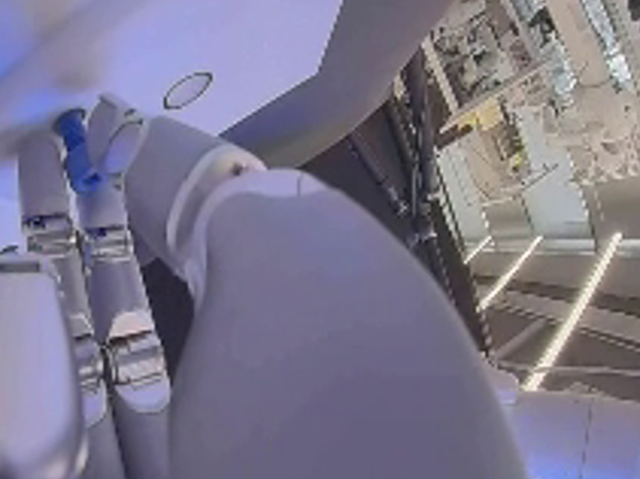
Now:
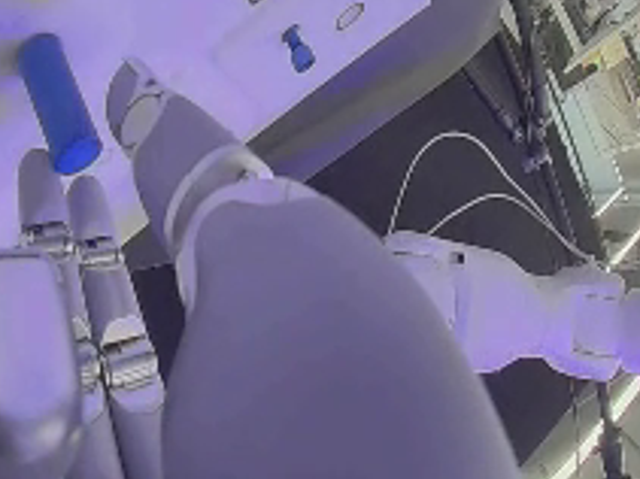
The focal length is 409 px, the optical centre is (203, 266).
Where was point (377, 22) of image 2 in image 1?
[240, 96]
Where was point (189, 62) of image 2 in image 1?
out of view
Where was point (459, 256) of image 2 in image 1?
hidden
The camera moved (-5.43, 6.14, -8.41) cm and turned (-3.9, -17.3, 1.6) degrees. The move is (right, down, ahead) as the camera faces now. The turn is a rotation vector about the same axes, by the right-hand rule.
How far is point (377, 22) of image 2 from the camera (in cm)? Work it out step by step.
Match in image 1: (240, 96)
Lens distortion: too large to triangulate
Estimated depth ≈ 27.8 cm
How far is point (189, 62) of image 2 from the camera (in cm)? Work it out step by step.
Match in image 1: out of view, so can't triangulate
Estimated depth ≈ 20.1 cm
